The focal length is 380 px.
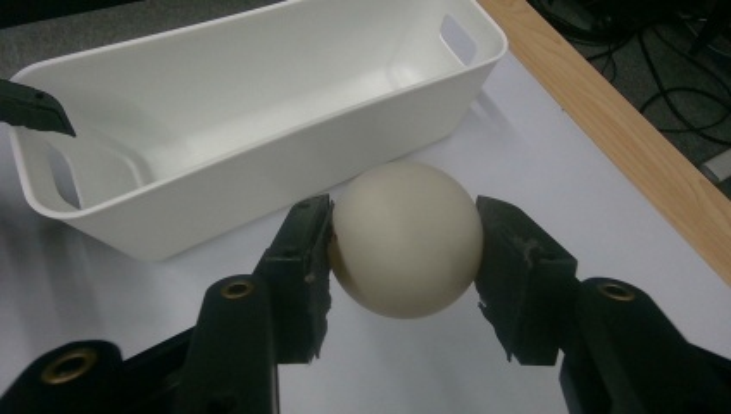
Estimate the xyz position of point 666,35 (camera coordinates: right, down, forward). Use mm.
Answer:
(1149, -652, 1418)

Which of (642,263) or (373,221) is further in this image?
(642,263)

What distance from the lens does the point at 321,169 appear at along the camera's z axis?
9.80 inches

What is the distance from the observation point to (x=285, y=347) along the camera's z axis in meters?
0.08

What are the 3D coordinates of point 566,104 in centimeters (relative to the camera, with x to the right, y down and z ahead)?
(20.5, -10.4, 37.9)

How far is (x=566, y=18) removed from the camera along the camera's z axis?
1.38 metres

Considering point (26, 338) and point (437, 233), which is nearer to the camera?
point (437, 233)

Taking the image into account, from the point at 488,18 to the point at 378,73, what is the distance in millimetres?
113

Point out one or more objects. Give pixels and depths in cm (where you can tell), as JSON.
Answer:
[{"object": "long white plastic bin", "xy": [259, 130]}, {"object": "pale grey table sheet", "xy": [569, 173], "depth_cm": 31.9}]

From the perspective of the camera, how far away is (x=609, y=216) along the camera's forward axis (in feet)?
1.00

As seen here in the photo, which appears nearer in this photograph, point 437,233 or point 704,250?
point 437,233

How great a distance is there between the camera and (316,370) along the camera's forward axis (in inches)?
9.20

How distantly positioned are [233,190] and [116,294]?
0.11 metres

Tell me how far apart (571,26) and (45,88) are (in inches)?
62.56

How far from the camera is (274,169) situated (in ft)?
0.71

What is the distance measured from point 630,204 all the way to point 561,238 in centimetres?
7.8

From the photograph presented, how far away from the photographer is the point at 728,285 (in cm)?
31.0

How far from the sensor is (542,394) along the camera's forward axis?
0.24 metres
